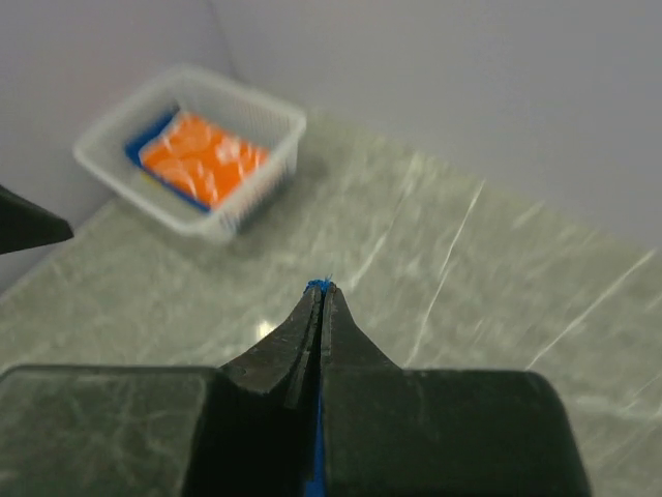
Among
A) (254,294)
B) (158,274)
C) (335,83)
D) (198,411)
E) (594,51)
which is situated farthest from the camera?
(335,83)

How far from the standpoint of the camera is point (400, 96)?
637mm

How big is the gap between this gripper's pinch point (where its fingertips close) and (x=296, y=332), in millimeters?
52

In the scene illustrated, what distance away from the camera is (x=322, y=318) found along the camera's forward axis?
0.11m

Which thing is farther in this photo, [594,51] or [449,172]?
[449,172]

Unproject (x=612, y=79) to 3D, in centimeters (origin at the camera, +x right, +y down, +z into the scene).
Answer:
(28.5, -17.4, 41.9)

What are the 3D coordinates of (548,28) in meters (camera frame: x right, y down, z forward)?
(0.220, -0.229, 0.422)

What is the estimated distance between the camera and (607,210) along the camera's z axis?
1.771 ft

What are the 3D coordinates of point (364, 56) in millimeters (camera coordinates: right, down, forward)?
(39, -292, 621)

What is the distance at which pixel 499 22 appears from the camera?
450 mm

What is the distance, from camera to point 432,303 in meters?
0.55

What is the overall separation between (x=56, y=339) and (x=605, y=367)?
29.65 inches

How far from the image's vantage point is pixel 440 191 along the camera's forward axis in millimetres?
645

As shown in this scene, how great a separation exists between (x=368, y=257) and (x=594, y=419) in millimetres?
334

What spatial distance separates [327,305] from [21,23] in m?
0.72

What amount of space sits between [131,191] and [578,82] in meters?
0.60

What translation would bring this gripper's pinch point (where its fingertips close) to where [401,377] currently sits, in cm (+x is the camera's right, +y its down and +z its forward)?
(1.0, -0.8, -11.6)

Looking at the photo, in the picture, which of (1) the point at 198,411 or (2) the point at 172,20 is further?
(2) the point at 172,20

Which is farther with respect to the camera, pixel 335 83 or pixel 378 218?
pixel 335 83

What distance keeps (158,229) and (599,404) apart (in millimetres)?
681

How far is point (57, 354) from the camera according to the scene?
0.59 metres

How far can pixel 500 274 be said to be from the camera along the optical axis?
55.1 centimetres

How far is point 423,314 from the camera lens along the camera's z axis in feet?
1.77

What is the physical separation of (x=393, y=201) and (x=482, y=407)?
2.054ft

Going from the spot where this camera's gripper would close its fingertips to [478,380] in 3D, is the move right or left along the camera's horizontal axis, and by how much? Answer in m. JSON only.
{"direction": "right", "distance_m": 0.017}

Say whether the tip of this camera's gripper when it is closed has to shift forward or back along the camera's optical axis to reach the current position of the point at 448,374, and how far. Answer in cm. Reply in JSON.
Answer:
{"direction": "back", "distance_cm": 11.6}

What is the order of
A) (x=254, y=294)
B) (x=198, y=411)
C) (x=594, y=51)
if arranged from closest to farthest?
(x=198, y=411) < (x=594, y=51) < (x=254, y=294)
